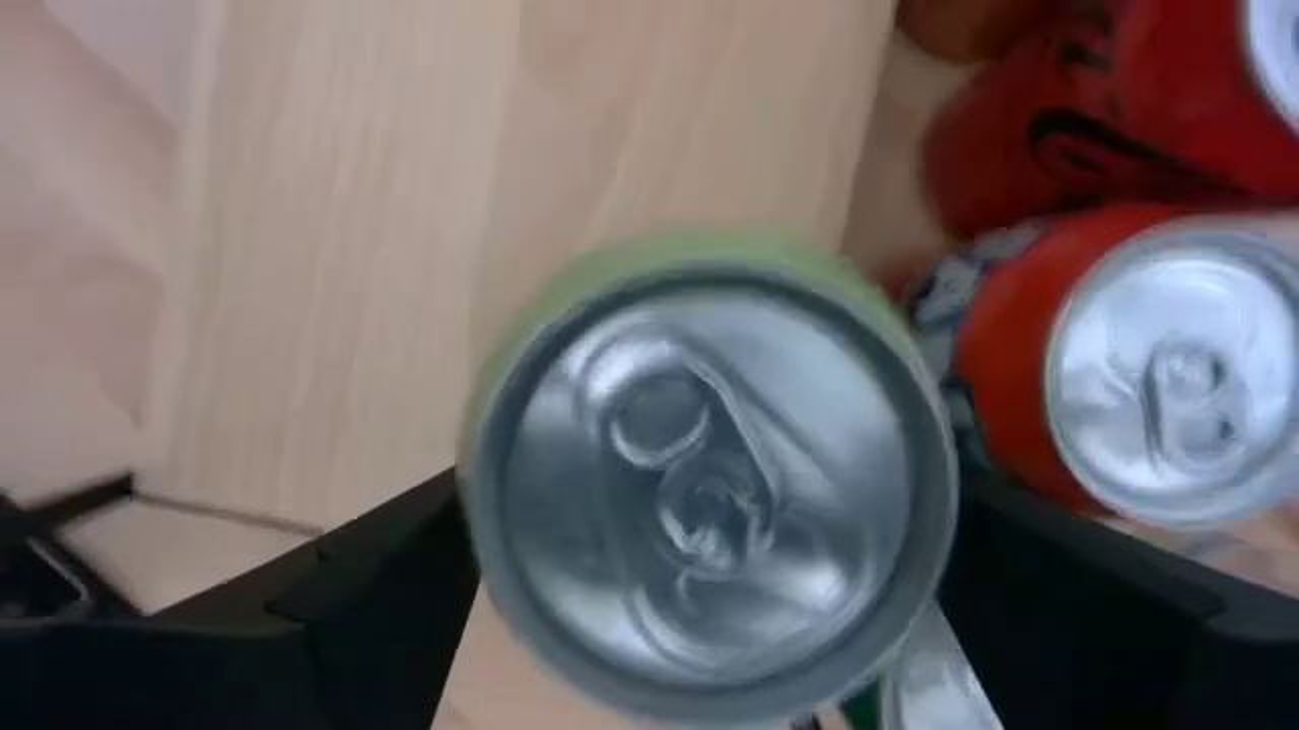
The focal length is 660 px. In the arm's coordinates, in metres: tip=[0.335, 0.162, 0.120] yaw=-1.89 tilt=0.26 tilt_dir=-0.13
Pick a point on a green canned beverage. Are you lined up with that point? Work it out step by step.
Green canned beverage: at (711, 467)
Where the gripper would land: (709, 479)
Error right in the picture ≈ -0.002 m
Error up in the picture ≈ 0.009 m
Picture right, in the arm's axes = (cos(yaw), sin(yaw)) = (cos(-1.89), sin(-1.89)) = (-0.314, -0.949)
Picture up, in the arm's axes = (-sin(yaw), cos(yaw)) = (0.949, -0.314)
Move = error right × picture right + error up × picture up = -0.002 × (-0.314, -0.949) + 0.009 × (0.949, -0.314) = (0.009, -0.001) m
Target = tip + move = (0.335, 0.162) + (0.009, -0.001) = (0.344, 0.161) m
Distance to move = √(0.009² + (-0.001)²) = 0.009 m
Lined up (within 0.02 m)? 0.009 < 0.02, so yes
